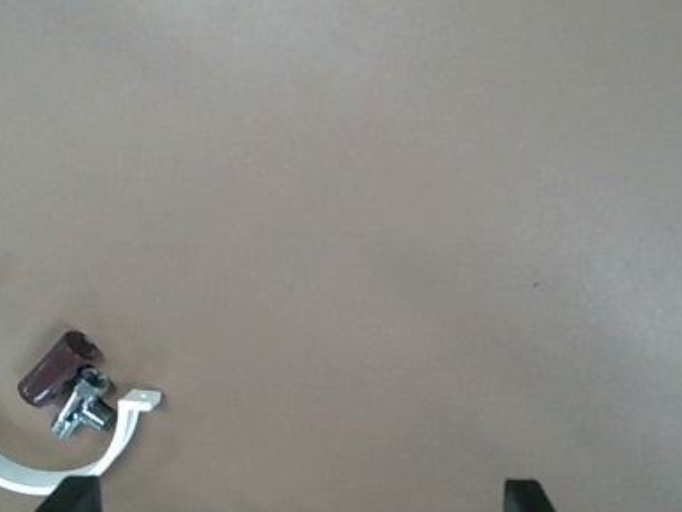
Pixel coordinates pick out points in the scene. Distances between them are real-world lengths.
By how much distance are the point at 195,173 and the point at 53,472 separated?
0.283 meters

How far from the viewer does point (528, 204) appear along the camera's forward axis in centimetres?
49.8

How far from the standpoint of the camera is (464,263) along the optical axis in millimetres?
510

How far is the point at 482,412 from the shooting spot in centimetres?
53.3

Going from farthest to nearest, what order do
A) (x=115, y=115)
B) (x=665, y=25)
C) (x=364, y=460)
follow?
1. (x=364, y=460)
2. (x=115, y=115)
3. (x=665, y=25)

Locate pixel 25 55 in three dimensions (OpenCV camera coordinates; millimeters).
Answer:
(-234, -149, 504)

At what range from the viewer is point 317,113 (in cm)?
49.6

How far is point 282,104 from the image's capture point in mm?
497

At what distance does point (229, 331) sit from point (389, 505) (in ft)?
0.634

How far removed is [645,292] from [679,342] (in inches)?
1.86

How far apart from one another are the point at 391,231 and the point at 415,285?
0.046 m

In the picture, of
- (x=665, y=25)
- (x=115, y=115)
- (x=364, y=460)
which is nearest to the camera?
(x=665, y=25)

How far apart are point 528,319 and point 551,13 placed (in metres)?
0.221

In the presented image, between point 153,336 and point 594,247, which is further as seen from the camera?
point 153,336

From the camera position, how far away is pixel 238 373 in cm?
54.1

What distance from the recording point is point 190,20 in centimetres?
49.0

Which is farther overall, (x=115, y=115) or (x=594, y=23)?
(x=115, y=115)

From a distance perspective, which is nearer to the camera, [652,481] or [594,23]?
[594,23]

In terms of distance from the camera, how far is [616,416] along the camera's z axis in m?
0.525

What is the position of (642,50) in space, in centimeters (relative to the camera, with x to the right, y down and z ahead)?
(21.0, -14.3, 47.1)

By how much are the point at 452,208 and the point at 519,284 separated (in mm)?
77

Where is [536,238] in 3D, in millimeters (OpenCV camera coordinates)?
(145, -13, 503)

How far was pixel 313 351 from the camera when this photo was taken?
53.3 cm
